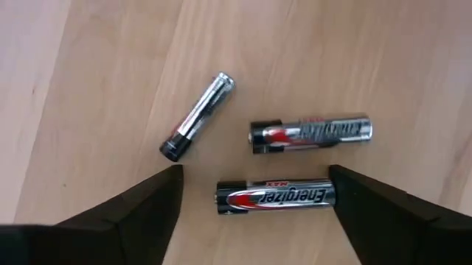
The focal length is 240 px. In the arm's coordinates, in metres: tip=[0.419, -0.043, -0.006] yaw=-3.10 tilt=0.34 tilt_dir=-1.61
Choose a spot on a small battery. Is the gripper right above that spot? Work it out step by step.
Small battery: pixel (174, 147)
Spot straight below the gripper: (260, 176)
Error right in the image ~ -0.037 m
Error up in the image ~ 0.014 m
Image right, in the arm's axes = (cos(yaw), sin(yaw)) = (cos(-3.10), sin(-3.10)) = (-0.999, -0.042)
Image up, in the arm's axes = (-sin(yaw), cos(yaw)) = (0.042, -0.999)
Move = error right * image right + error up * image up = -0.037 * (-0.999, -0.042) + 0.014 * (0.042, -0.999) = (0.038, -0.012) m
New position = tip + move = (0.419, -0.043) + (0.038, -0.012) = (0.457, -0.055) m
Length of the move = sqrt(0.038**2 + (-0.012)**2) = 0.040 m
Lined up (within 0.02 m)? 0.040 >= 0.02, so no
